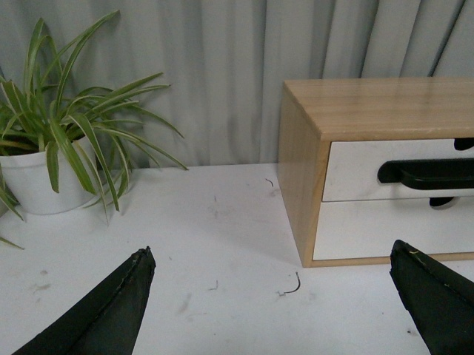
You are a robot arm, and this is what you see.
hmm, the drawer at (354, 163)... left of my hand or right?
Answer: Right, judging by the image.
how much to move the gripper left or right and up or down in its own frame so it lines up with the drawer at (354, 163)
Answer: Move 124 mm right and 79 mm down.
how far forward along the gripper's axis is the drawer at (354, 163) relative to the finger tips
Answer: I'd say 222 mm.
